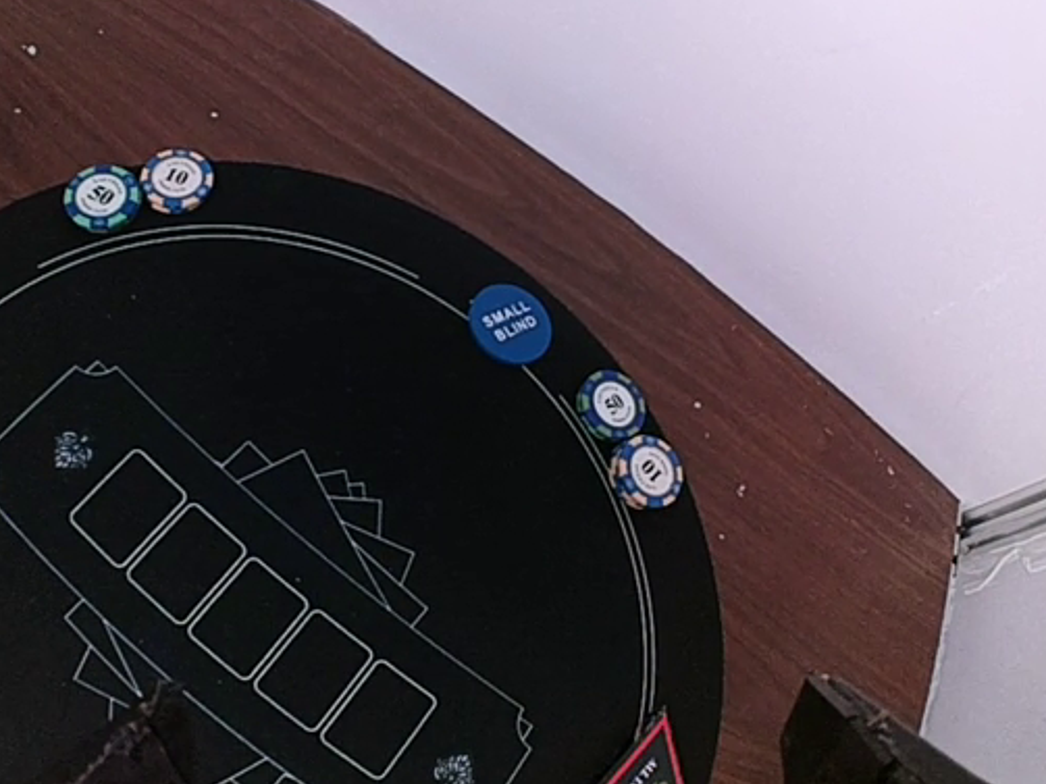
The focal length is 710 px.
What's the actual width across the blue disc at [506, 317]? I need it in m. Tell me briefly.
0.048 metres wide.
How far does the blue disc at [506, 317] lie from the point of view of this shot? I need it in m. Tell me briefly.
Maybe 0.388 metres.
